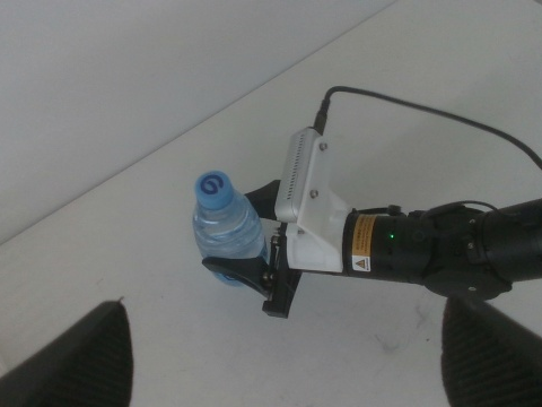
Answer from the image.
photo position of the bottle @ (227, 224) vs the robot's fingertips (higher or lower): higher
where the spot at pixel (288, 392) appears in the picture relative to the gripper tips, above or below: below
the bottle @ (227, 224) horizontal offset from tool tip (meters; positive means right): -0.04
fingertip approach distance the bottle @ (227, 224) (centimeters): 32
